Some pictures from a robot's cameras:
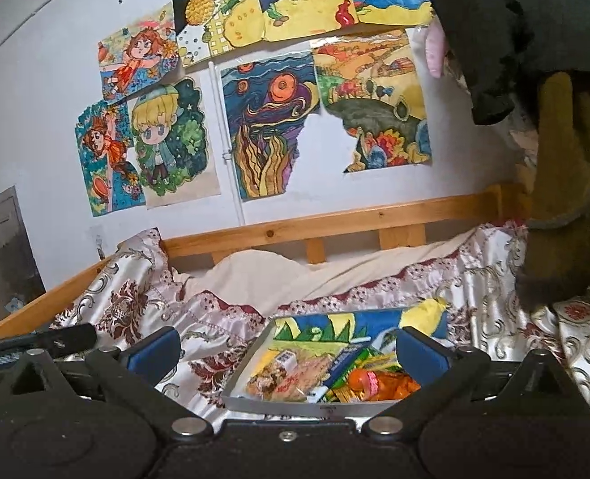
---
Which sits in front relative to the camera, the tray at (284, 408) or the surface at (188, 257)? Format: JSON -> {"value": "tray at (284, 408)"}
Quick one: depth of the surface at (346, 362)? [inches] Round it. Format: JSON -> {"value_in": 20}
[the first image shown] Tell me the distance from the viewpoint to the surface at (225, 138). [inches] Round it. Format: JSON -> {"value_in": 34}
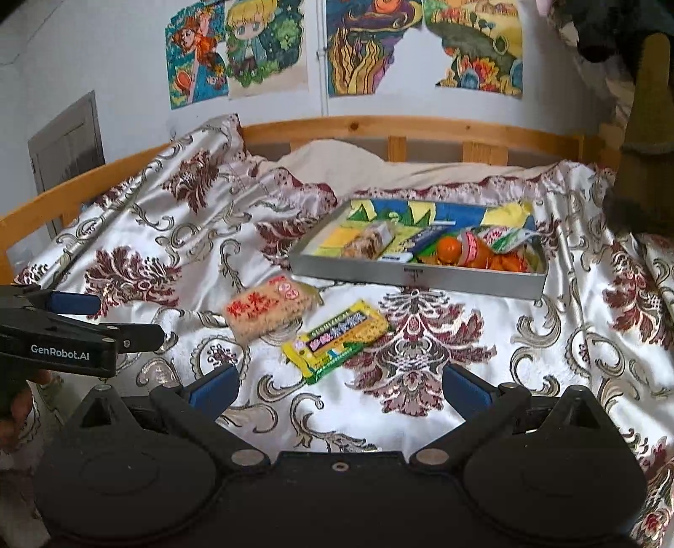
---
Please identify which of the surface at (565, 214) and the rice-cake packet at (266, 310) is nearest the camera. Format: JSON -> {"value": "rice-cake packet at (266, 310)"}
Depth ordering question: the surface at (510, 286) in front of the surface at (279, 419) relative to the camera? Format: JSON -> {"value": false}
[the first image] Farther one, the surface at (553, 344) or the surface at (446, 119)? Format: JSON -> {"value": "surface at (446, 119)"}
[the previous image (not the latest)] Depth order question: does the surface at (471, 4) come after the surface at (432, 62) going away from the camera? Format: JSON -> {"value": false}
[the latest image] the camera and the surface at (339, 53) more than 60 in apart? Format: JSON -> {"value": false}
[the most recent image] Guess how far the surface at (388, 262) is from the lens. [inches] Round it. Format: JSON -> {"value_in": 15}
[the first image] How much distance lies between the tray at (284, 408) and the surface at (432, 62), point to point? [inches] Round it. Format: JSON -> {"value_in": 26}
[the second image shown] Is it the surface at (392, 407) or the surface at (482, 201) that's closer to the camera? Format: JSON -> {"value": "surface at (392, 407)"}
